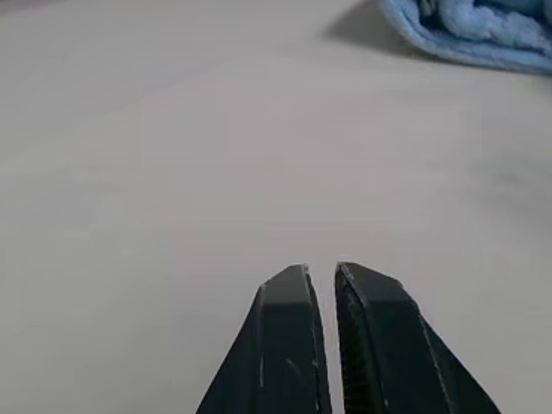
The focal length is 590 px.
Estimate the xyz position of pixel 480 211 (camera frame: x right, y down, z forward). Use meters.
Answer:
(0.080, 0.002, 0.234)

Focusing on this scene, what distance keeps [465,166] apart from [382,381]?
0.212 m

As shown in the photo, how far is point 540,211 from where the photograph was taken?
23.5 centimetres

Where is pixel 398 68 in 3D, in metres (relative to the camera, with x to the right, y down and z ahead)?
(0.073, -0.083, 0.358)

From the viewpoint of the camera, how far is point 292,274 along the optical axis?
0.089 m

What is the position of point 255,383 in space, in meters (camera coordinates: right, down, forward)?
(-0.002, 0.020, 0.066)

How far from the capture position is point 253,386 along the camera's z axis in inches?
2.59

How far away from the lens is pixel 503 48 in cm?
36.1

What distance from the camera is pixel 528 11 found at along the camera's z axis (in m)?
0.363

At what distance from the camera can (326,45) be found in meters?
0.386

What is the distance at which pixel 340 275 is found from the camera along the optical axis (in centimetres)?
9.0

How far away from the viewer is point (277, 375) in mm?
67

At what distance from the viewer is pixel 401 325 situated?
0.074m

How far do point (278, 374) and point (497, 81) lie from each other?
1.057 feet

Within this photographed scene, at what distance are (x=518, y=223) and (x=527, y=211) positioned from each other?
0.034 ft
